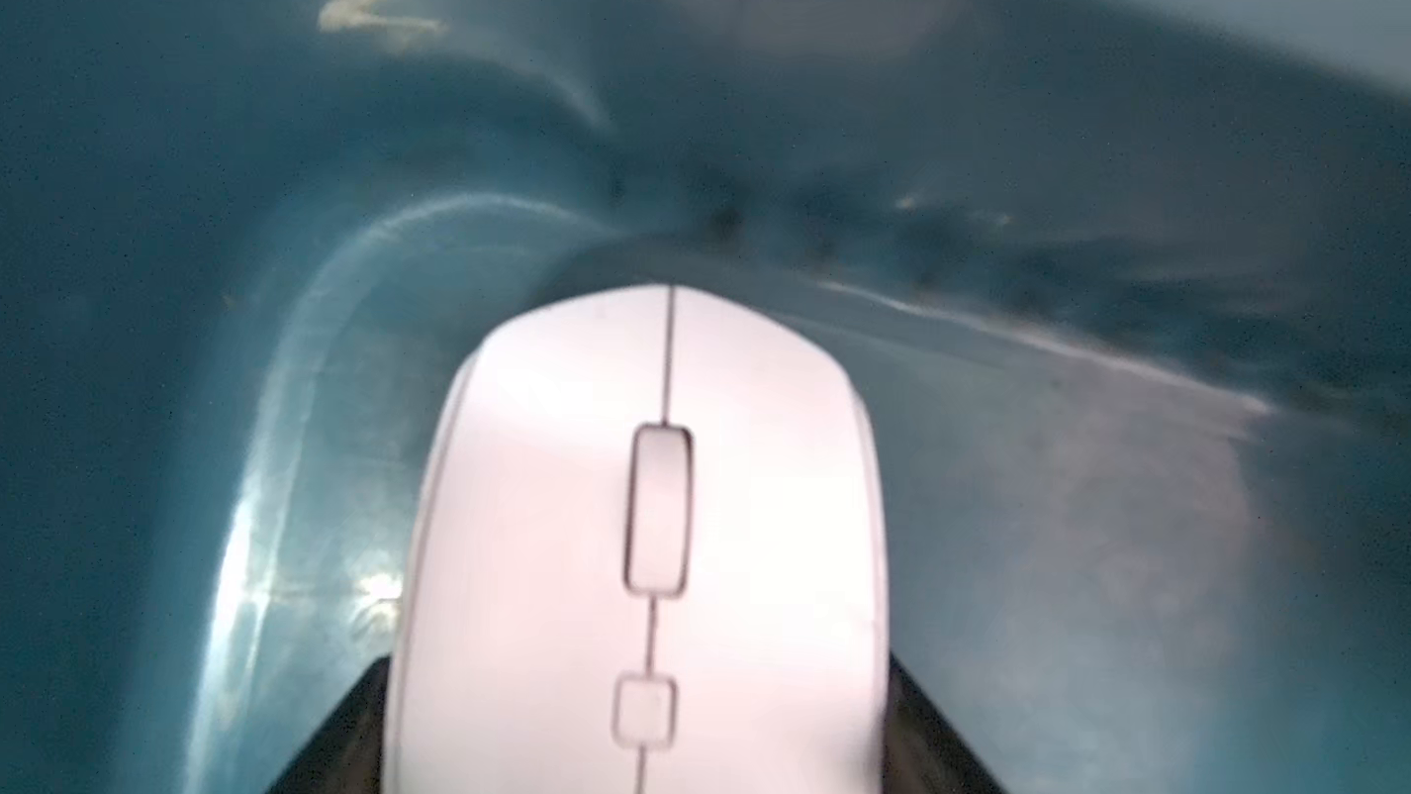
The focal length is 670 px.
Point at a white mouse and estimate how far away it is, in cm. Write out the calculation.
Location: (640, 684)
Opposite edges: (406, 595), (885, 595)
Apparent size = 885 - 406 = 479 px
Physical size ≈ 5.3 cm
Depth = focal length · physical size / apparent size = 670 · 5.3 / 479 = 7.4 cm
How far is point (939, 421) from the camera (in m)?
0.103
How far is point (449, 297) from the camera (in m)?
0.097
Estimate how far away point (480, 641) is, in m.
0.071
